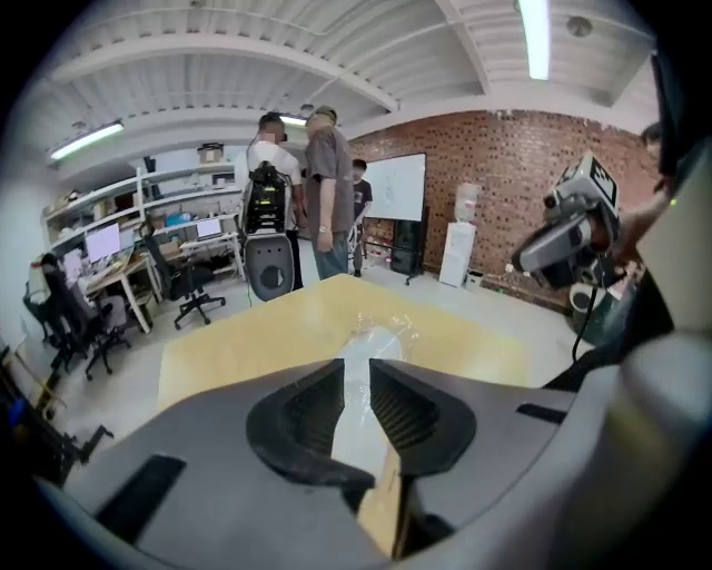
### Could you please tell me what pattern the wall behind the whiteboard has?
The wall has a reddish-brown brick pattern.

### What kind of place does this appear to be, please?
It appears to be an indoor office or lab-style workroom.

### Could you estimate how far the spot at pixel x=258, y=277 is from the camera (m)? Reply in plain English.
Around 1.02 m.

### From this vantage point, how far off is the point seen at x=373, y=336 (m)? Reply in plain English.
That's 0.32 m.

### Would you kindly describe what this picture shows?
A dark two-jawed gripper reaches over a pale yellow tabletop with clear, crinkly plastic on it, while several people stand in a workroom with desks, shelves and a whiteboard.

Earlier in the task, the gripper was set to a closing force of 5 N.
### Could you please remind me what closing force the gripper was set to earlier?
5 N

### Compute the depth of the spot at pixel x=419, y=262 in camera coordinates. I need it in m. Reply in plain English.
About 2.56 m from the camera.

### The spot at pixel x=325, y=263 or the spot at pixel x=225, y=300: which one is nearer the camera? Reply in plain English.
The spot at pixel x=325, y=263 is the nearer one.

